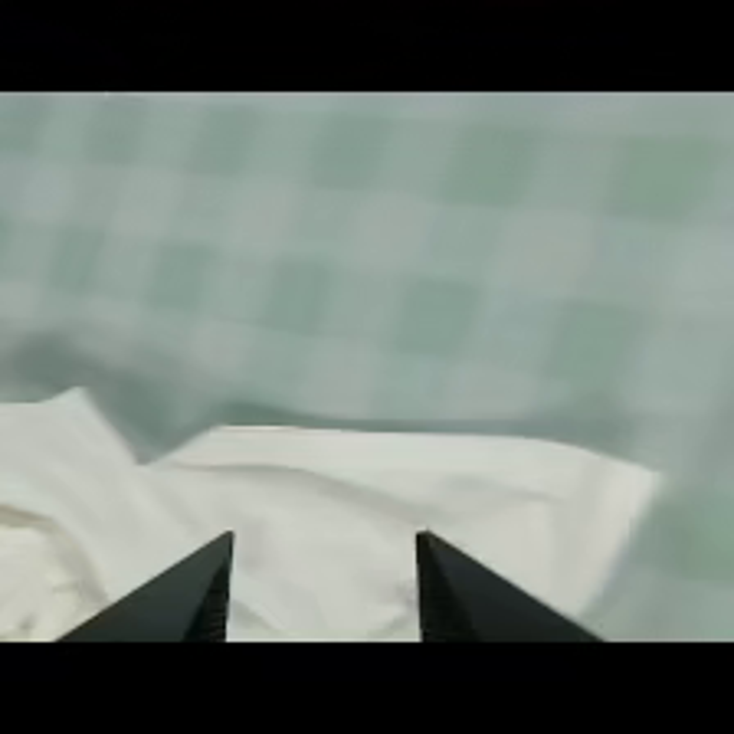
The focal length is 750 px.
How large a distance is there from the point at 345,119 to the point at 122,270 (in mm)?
163

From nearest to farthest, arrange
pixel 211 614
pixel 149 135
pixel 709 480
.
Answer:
1. pixel 211 614
2. pixel 709 480
3. pixel 149 135

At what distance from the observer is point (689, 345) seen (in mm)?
333

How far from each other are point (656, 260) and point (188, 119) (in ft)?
0.898

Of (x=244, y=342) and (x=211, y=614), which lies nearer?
(x=211, y=614)

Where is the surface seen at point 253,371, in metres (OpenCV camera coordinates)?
(-0.037, -0.020, 0.423)

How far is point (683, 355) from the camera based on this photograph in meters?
0.333

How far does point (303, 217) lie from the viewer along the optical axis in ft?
1.352

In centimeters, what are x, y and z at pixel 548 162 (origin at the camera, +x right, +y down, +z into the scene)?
(11.0, -11.8, 36.1)

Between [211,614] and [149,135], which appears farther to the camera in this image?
[149,135]

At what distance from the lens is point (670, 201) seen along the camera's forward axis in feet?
1.112

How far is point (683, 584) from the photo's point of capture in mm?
331

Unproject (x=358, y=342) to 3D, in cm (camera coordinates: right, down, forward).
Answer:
(2.1, -3.5, 39.8)

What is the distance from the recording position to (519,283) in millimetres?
365

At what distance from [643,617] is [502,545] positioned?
6.8cm

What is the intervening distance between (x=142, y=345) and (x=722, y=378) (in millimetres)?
309

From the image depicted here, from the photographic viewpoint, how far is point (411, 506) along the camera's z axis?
384 mm

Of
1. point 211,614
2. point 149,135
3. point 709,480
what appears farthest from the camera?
point 149,135

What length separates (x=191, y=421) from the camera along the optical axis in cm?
43.9

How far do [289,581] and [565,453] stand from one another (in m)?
0.160

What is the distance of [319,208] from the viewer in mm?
408

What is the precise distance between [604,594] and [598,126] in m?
0.218
